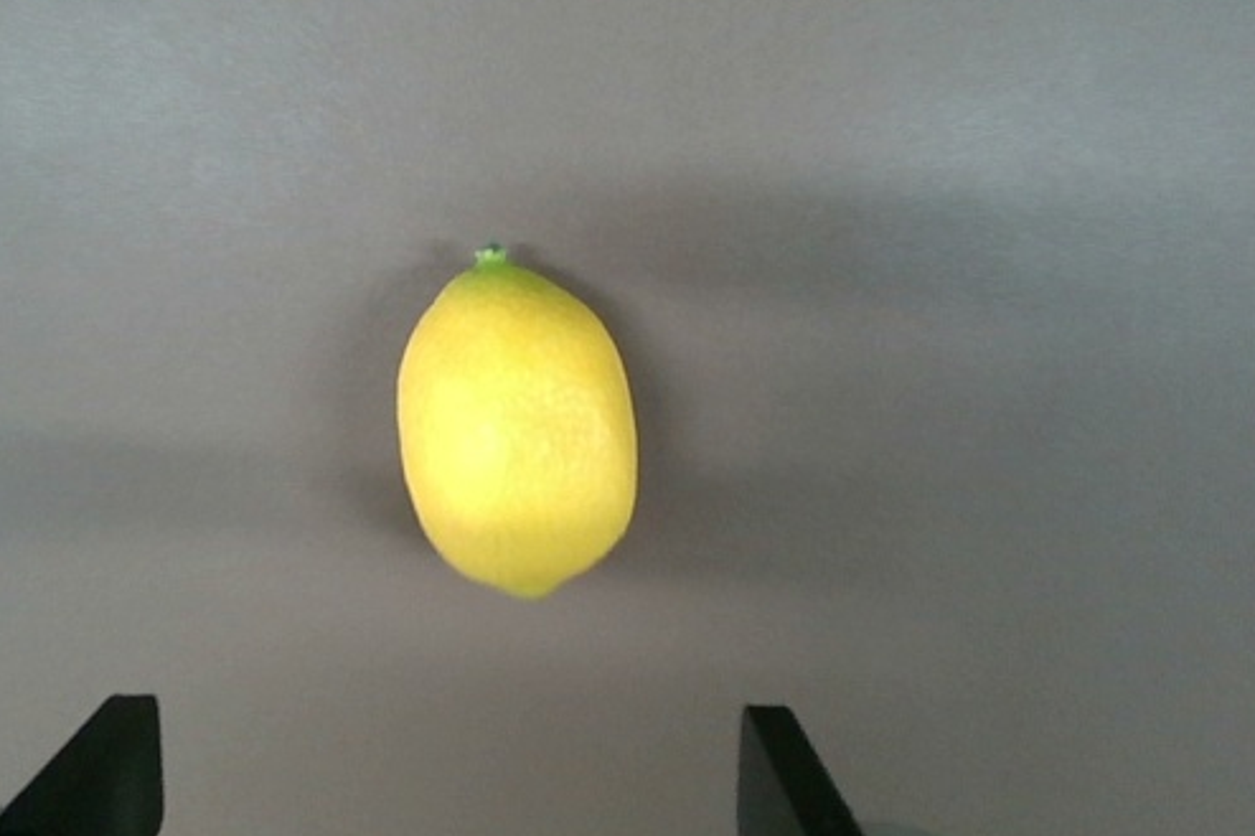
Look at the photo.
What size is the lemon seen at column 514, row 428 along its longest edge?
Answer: ~3.5 inches
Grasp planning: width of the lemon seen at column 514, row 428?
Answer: ~2.4 inches
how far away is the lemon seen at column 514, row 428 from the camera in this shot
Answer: ~9.5 inches
